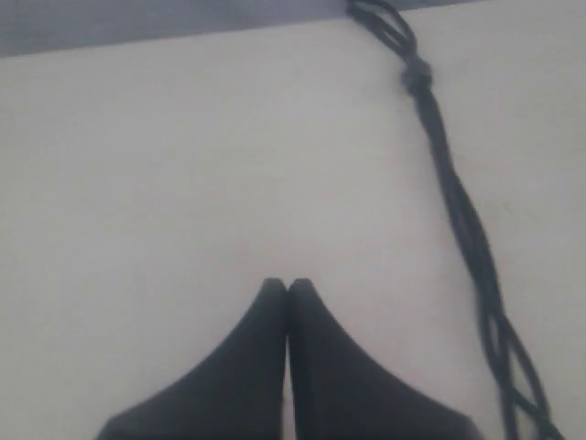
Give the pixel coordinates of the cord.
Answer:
[463,214]

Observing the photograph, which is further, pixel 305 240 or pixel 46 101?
pixel 46 101

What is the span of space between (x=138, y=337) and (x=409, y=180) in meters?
0.264

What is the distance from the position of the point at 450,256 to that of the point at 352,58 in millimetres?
260

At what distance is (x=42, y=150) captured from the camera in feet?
1.417

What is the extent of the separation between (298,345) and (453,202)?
342 mm

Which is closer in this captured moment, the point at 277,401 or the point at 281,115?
the point at 277,401

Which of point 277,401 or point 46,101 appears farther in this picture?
point 46,101

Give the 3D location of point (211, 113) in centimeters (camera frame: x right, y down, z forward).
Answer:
(-8.2, -8.8, 46.2)

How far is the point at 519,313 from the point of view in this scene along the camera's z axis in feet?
1.127

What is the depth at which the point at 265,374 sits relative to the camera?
0.071 metres

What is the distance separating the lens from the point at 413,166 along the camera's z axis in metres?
0.425

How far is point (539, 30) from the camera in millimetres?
545

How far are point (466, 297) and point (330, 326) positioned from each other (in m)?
0.296

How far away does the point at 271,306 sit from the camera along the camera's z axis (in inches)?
3.85

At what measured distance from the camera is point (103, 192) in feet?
1.325

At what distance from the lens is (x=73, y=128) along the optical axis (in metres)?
0.449

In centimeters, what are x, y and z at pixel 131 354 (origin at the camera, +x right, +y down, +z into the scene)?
(-11.4, 11.0, 32.4)
